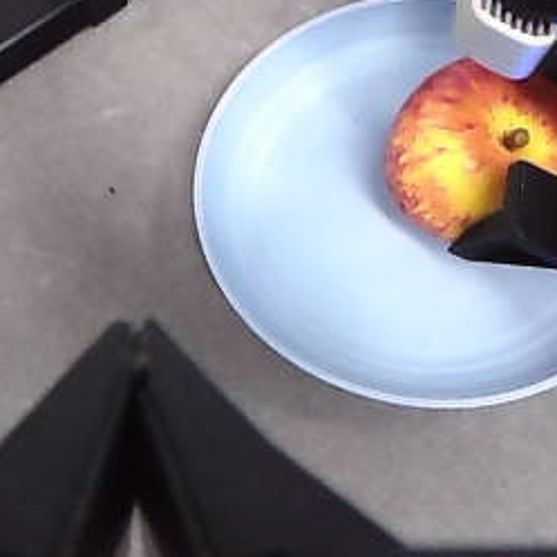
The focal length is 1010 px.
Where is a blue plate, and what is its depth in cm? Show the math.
Pixel: (343, 287)
Edge pixels: (280, 39), (475, 404)
Span in pixels = sqrt((475 - 280)^2 + (404 - 39)^2) = 414 px
True span: about 18.6 cm
Distance = focal length * true span / span in pixels = 1010 * 18.6 / 414 = 45.4 cm
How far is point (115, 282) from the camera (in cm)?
47.0
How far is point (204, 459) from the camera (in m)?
0.091
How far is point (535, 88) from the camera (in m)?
0.389
